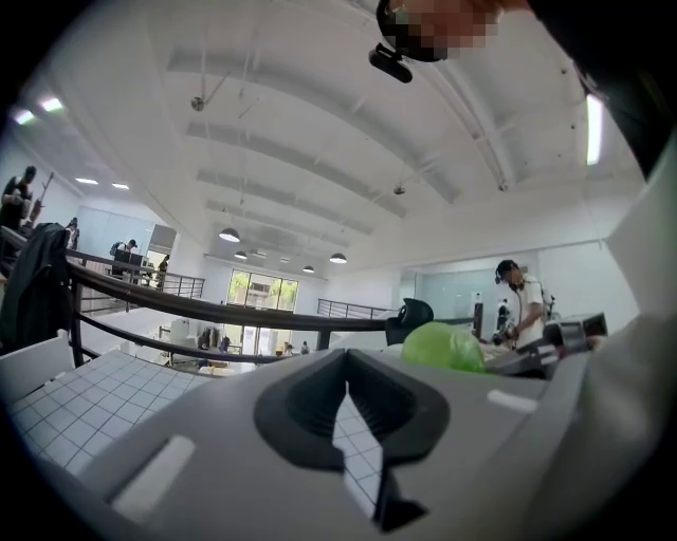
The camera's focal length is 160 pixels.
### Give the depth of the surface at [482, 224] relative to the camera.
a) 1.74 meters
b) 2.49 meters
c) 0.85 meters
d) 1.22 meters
b

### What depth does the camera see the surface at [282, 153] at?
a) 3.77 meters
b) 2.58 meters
b

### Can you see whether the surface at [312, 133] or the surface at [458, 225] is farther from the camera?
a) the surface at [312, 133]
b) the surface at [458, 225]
b

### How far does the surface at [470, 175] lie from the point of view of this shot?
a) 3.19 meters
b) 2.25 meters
b

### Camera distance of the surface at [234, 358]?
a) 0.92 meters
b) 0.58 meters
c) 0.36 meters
b

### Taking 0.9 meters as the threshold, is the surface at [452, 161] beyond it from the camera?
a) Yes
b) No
a

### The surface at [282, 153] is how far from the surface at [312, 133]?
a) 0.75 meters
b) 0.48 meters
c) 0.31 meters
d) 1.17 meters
a

